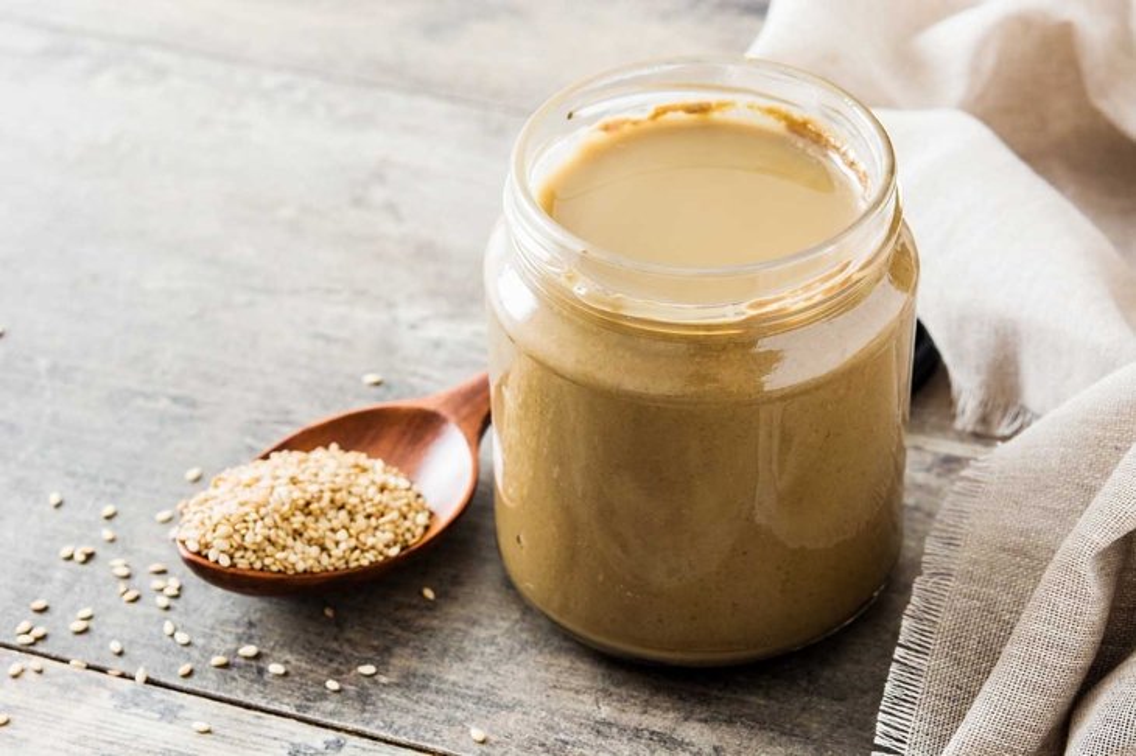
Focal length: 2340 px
Operator: I want to know how far the wooden spoon is from the camera. Use millimeters. Digits only.
Robot: 465
Operator: How far into the scene is the glass jar, counting from the camera? Use millimeters. Digits only.
Robot: 385
Operator: Depth reading at the jar neck? Use millimeters. Digits only.
Robot: 379
Operator: What's the straight distance from the jar rim near [677, 66] over to the wooden spoon near [399, 445]? Use millimeters. Digits only.
Robot: 96
Operator: Say whether the spot at pixel [987, 385] is located less than 200 millimetres from the camera that shot this.
Robot: no
Operator: Which is the far one, the spot at pixel [699, 557] or the spot at pixel [7, 361]?
Robot: spot at pixel [7, 361]
